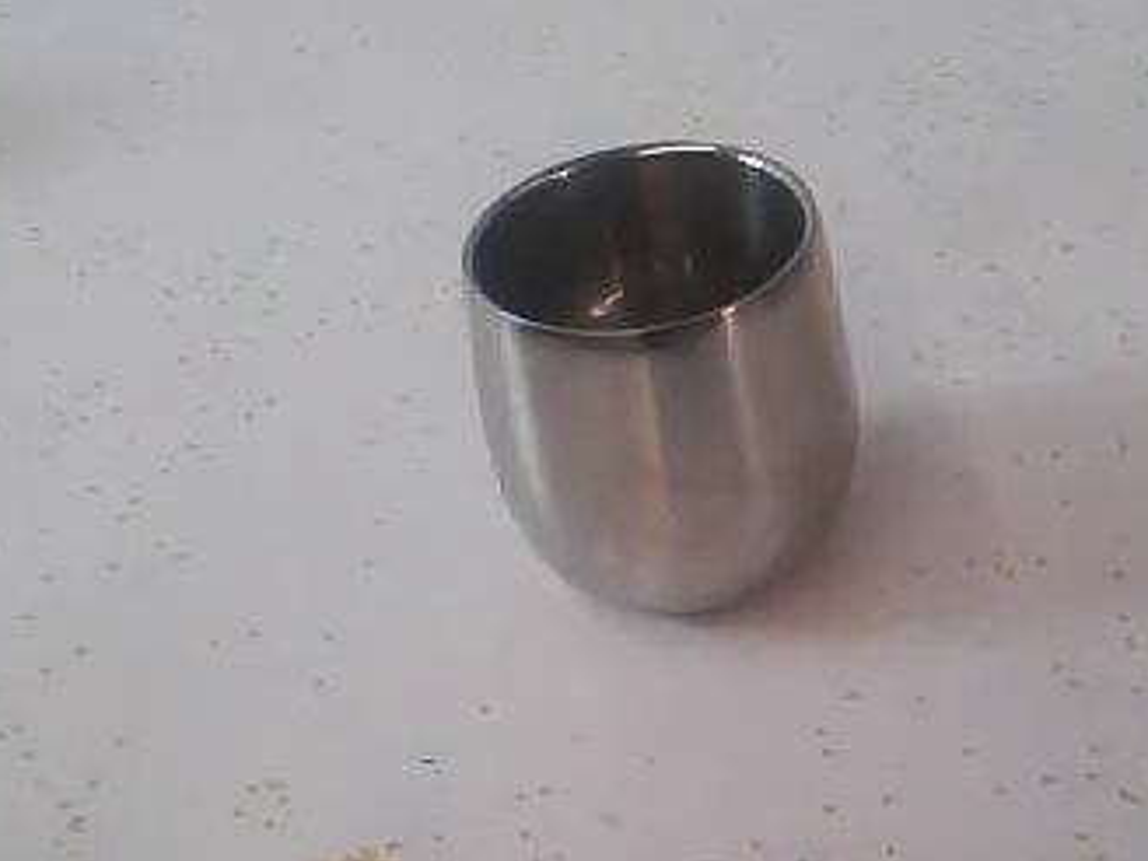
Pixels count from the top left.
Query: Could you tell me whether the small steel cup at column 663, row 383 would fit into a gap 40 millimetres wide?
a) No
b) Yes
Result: a
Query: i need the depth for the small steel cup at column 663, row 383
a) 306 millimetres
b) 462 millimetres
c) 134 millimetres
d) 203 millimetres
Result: a
